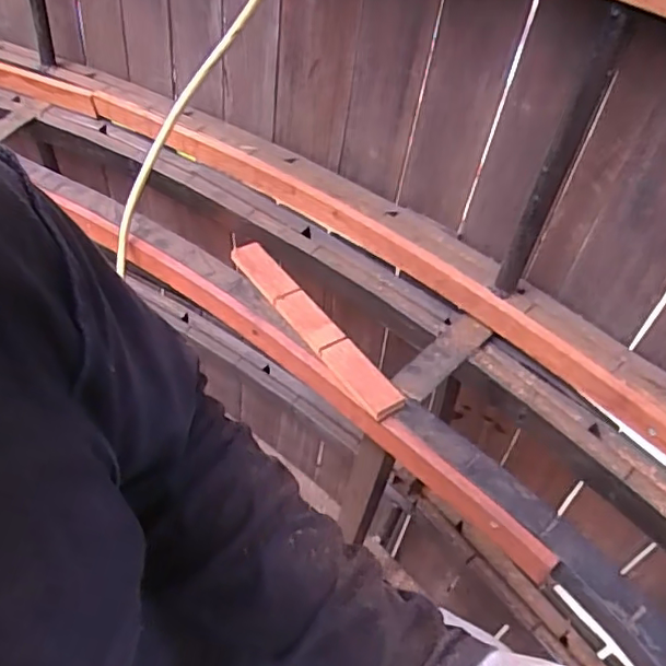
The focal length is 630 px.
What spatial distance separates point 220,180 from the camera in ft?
2.441

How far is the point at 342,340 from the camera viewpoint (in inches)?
22.73

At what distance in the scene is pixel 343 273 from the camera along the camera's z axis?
67.0cm

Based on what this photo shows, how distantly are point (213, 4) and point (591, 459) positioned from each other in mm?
615

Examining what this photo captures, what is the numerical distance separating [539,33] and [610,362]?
275mm

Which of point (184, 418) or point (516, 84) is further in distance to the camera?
point (516, 84)

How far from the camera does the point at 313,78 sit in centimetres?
67.2

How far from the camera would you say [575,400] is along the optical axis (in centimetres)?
57.3

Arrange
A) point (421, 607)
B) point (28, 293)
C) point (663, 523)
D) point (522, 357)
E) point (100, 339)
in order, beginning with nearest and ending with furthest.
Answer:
point (28, 293), point (100, 339), point (421, 607), point (663, 523), point (522, 357)

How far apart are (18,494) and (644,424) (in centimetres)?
47.8

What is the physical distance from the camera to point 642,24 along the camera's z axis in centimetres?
41.4

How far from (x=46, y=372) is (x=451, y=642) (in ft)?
0.767

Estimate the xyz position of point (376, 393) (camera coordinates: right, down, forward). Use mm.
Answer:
(37, 52, 544)

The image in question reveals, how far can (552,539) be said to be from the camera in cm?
48.0

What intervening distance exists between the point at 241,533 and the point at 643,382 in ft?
1.220

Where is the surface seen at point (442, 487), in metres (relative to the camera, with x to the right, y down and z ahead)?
(0.089, 0.126, 0.518)

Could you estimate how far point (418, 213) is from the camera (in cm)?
66.6

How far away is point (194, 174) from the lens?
75.6 cm

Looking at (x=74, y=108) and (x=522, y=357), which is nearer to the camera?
(x=522, y=357)

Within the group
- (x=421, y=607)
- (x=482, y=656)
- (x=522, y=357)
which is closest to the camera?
(x=482, y=656)

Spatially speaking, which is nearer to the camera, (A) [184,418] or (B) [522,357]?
(A) [184,418]

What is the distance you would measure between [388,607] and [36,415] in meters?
0.209

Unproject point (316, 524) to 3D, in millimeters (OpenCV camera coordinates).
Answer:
(-10, 114, 375)
